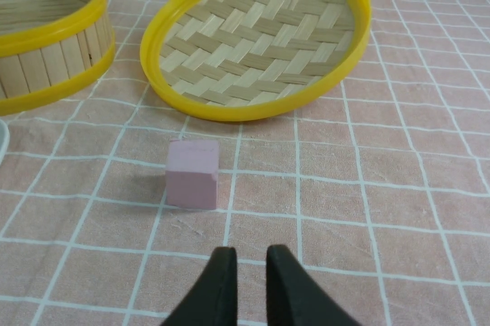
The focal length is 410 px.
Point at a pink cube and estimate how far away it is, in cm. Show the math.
Position in the image: (193, 154)
Edges: (190, 208), (193, 140)
Apparent size = √((193 − 190)² + (208 − 140)²) = 68 px
Actual size ≈ 4.7 cm
Depth = focal length × actual size ÷ apparent size = 410 × 4.7 ÷ 68 = 28.3 cm
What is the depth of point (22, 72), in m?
0.344
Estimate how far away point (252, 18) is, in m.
0.441
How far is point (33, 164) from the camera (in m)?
0.312
